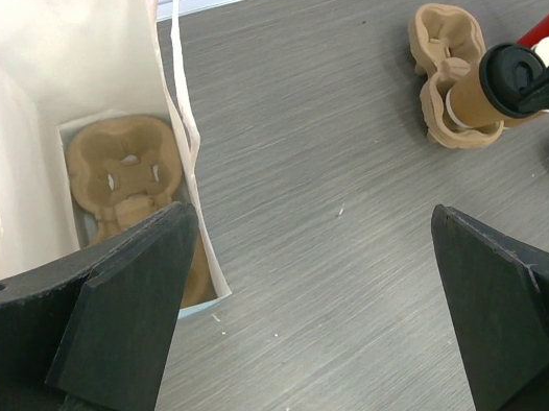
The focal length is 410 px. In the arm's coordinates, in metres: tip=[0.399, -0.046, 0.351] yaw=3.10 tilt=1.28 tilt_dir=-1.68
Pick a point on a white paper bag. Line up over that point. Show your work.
White paper bag: pixel (61, 46)
Spot straight below the gripper: (247, 292)
Offset right in the picture ≈ -0.163 m
Offset up in the picture ≈ 0.157 m
Picture right, in the arm's axes = (cos(yaw), sin(yaw)) = (cos(3.10), sin(3.10)) = (-0.999, 0.042)
Picture up, in the arm's axes = (-sin(yaw), cos(yaw)) = (-0.042, -0.999)
Move = offset right · picture right + offset up · picture up = -0.163 · (-0.999, 0.042) + 0.157 · (-0.042, -0.999) = (0.156, -0.164) m
Target = tip + move = (0.399, -0.046) + (0.156, -0.164) = (0.555, -0.210) m
Distance to move = √(0.156² + (-0.164)²) = 0.226 m
Lined up before moving (within 0.02 m)? 0.226 ≥ 0.02, so no
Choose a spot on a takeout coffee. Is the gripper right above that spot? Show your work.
Takeout coffee: pixel (470, 101)
Spot straight below the gripper: (247, 292)
Offset right in the picture ≈ 0.238 m
Offset up in the picture ≈ 0.211 m
Picture right, in the arm's axes = (cos(yaw), sin(yaw)) = (cos(3.10), sin(3.10)) = (-0.999, 0.042)
Picture up, in the arm's axes = (-sin(yaw), cos(yaw)) = (-0.042, -0.999)
Move = offset right · picture right + offset up · picture up = 0.238 · (-0.999, 0.042) + 0.211 · (-0.042, -0.999) = (-0.247, -0.201) m
Target = tip + move = (0.399, -0.046) + (-0.247, -0.201) = (0.152, -0.247) m
Distance to move = √((-0.247)² + (-0.201)²) = 0.318 m
Lined up (within 0.02 m)? 0.318 ≥ 0.02, so no
